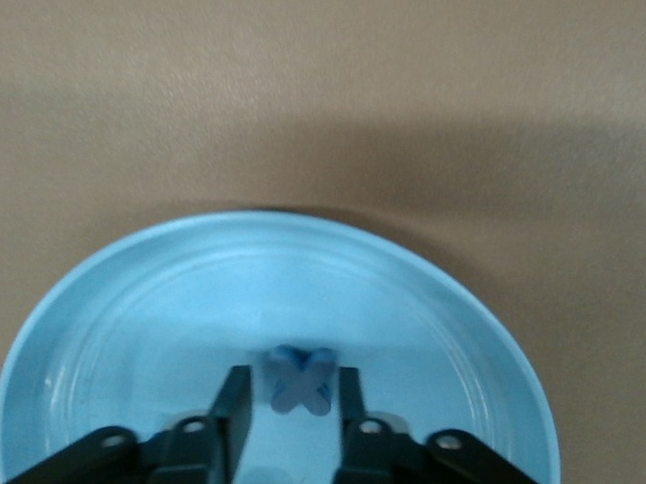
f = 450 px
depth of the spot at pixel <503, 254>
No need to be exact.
6 in.
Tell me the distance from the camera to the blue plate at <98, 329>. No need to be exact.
6 in.
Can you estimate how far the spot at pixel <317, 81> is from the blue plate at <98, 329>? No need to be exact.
5 in.
